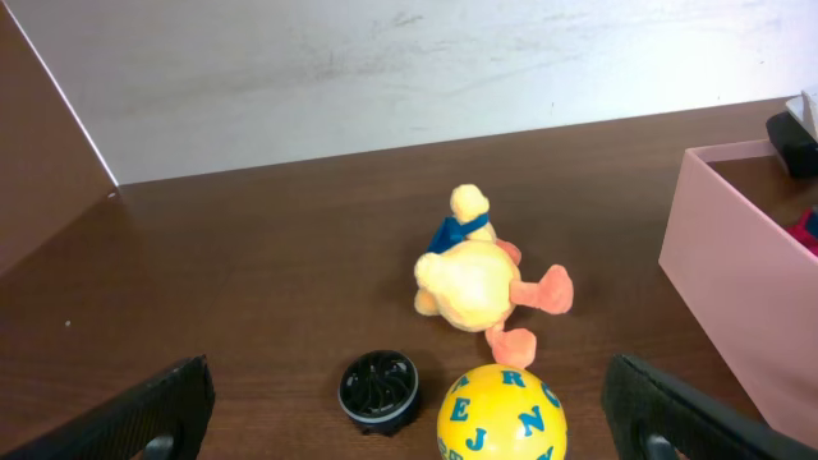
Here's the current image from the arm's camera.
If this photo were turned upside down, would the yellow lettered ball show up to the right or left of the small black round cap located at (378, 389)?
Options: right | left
left

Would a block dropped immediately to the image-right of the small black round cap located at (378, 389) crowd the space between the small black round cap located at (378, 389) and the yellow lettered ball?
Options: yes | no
yes

